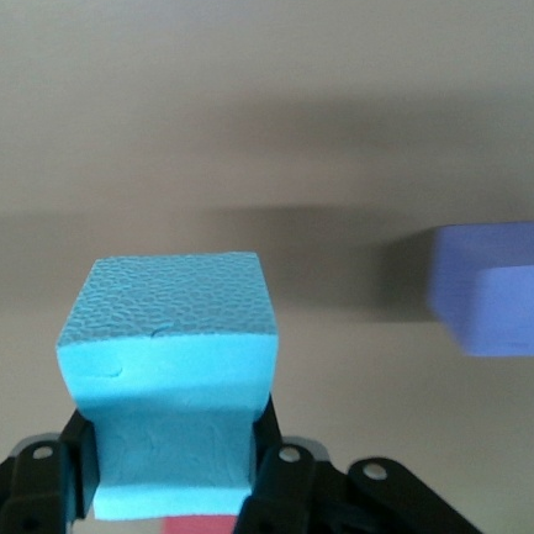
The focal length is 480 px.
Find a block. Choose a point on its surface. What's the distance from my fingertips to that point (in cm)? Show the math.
Where the fingertips would meet: at (181, 413), depth ≈ 16.4 cm
Block: at (514, 287), depth ≈ 25.5 cm
Ahead = object depth - fingertip depth = 25.5 - 16.4 = 9.1 cm
Right of the fingertips ≈ 17.4 cm
Down from the fingertips ≈ -3.4 cm
Straight-line distance = √(ahead² + right² + down²) = √(9.1² + 17.4² + (-3.4)²) = 19.9 cm
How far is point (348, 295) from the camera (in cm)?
32.5
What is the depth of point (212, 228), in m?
0.313
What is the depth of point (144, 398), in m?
0.132
